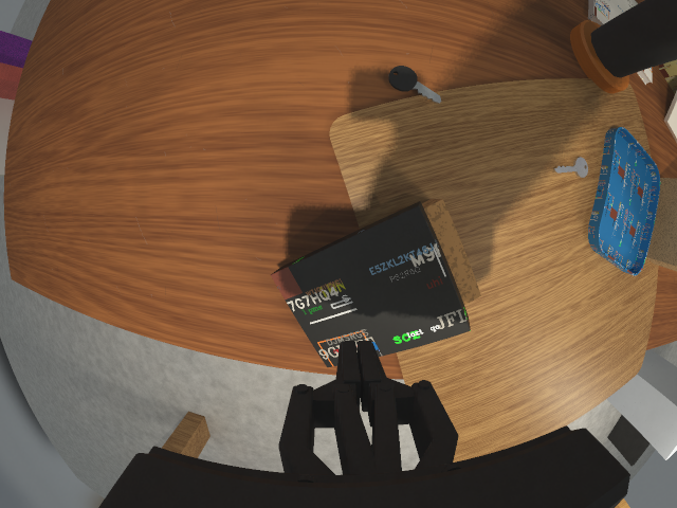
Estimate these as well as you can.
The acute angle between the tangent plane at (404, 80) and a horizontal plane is 0°.
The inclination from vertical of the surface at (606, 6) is 90°.
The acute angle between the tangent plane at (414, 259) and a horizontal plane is 18°.
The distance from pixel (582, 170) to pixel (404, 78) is 192 millimetres.
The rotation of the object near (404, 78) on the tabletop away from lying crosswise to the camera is 24°.
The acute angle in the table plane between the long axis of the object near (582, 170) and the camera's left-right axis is 3°.
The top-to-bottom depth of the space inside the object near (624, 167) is 14 millimetres.
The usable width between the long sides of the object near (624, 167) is 117 millimetres.
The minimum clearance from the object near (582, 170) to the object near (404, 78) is 122 millimetres.
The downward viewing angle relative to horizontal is 78°.
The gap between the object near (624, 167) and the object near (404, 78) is 191 millimetres.
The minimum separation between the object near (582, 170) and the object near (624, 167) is 24 millimetres.
